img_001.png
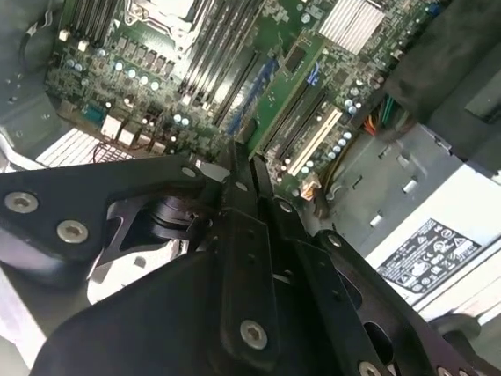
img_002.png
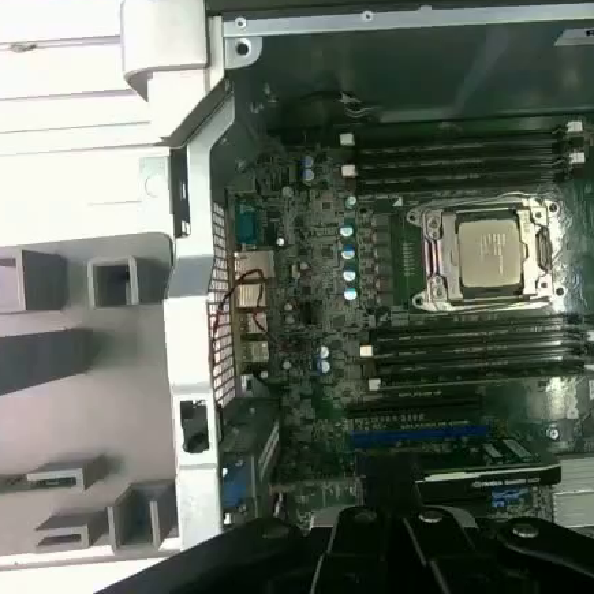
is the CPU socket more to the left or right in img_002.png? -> right
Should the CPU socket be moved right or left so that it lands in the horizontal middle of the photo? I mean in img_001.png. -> right
